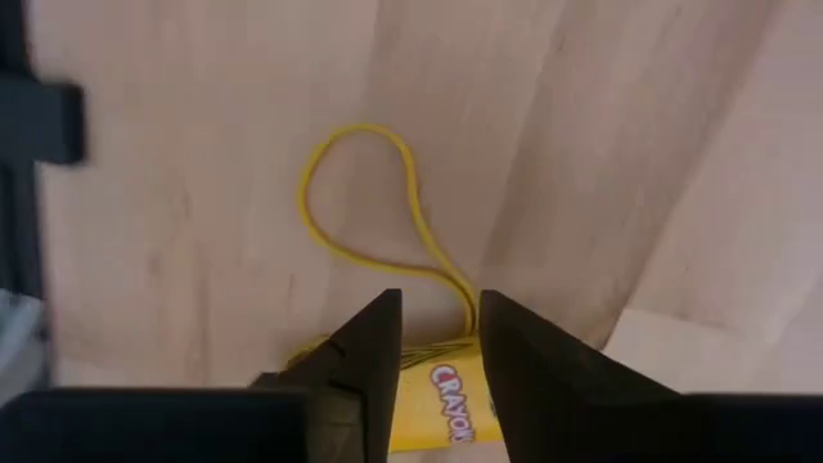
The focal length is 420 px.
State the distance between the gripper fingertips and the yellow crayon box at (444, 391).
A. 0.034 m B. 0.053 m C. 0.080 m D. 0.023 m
A
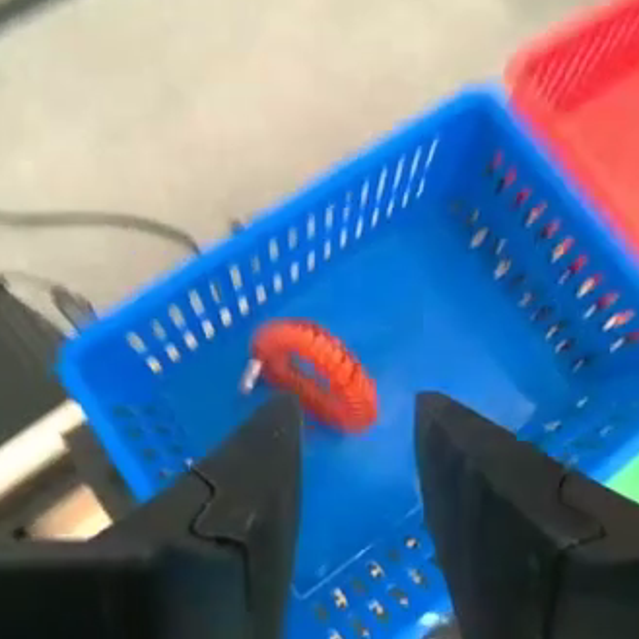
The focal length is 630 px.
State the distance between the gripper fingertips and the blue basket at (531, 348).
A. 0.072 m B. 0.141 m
B
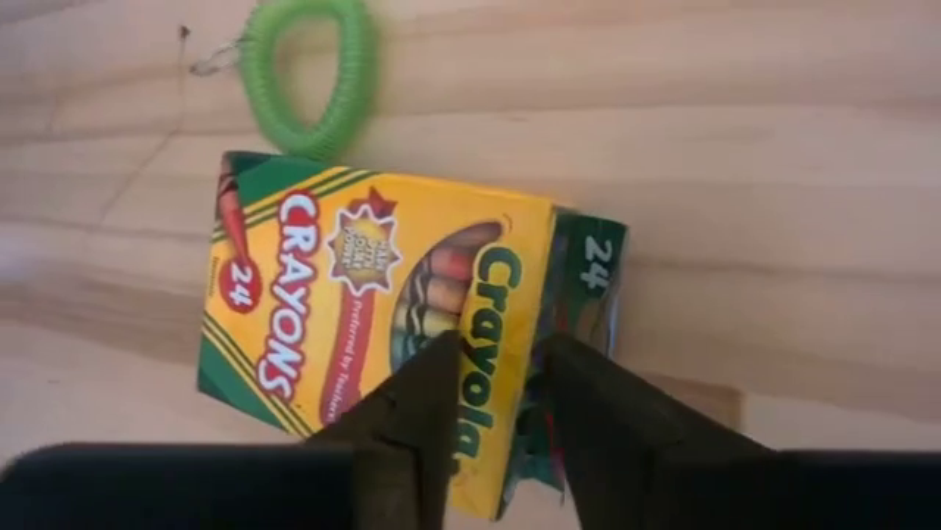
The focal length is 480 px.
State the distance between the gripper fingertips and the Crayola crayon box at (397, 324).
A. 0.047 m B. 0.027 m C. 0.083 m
B
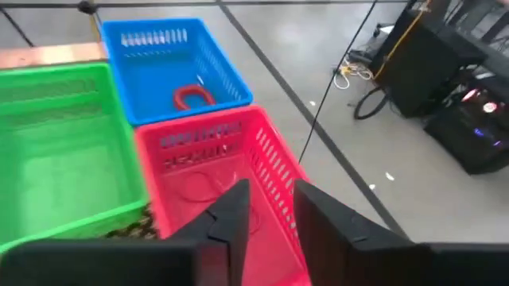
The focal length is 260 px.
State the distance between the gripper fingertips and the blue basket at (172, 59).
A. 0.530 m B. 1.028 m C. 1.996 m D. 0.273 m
D
